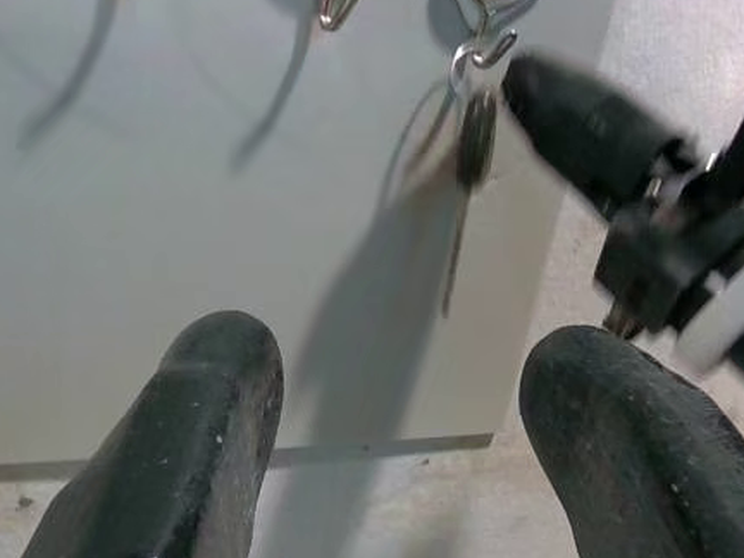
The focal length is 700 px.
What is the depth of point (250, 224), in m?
0.238
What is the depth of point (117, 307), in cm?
22.8
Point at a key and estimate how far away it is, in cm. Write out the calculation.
Location: (477, 123)
Opposite edges: (446, 316), (484, 88)
Size in pixels = sqrt((484 - 446)^2 + (316 - 88)^2) = 231 px
Real size: about 8.9 cm
Depth = focal length * real size / size in pixels = 700 * 8.9 / 231 = 27.0 cm
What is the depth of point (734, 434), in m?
0.071
